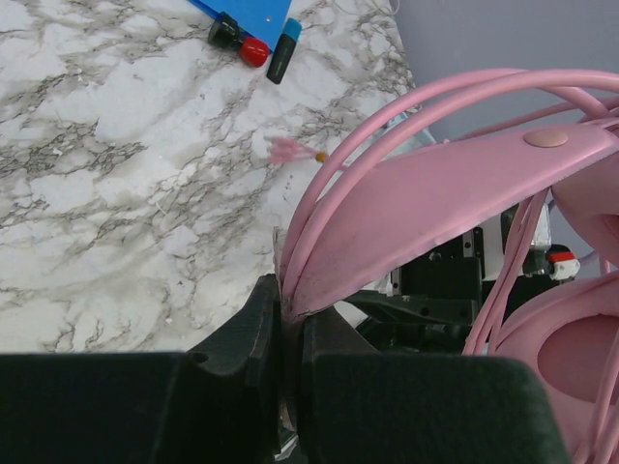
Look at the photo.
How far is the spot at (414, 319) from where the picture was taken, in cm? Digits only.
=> 35.5
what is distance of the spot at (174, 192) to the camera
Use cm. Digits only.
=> 47.1
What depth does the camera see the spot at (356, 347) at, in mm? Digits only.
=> 78
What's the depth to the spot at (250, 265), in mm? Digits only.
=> 529
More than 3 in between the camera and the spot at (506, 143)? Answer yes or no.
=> Yes.
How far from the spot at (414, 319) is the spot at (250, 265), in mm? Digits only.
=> 255
